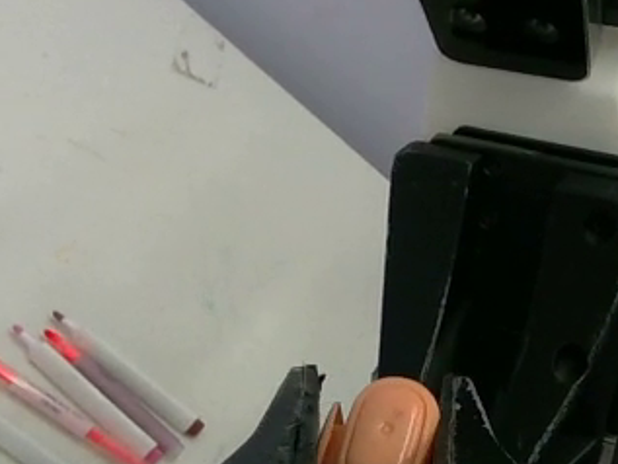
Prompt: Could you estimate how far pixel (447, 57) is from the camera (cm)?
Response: 19.5

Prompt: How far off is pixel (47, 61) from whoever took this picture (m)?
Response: 0.636

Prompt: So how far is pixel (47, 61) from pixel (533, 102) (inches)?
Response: 20.6

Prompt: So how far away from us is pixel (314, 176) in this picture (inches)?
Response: 28.9

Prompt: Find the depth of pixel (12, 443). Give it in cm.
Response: 41.5

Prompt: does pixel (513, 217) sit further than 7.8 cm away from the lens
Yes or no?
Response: Yes

